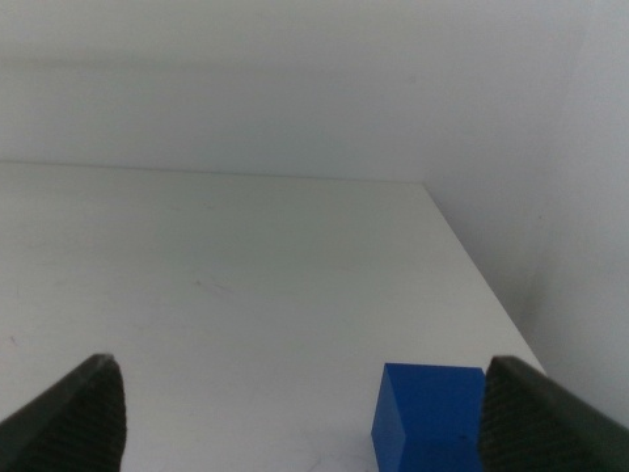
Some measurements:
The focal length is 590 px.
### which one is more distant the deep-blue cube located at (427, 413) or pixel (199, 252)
pixel (199, 252)

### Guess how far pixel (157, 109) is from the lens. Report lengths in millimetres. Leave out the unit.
605

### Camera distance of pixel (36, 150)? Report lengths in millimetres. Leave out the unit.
612

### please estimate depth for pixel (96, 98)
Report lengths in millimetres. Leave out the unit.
594

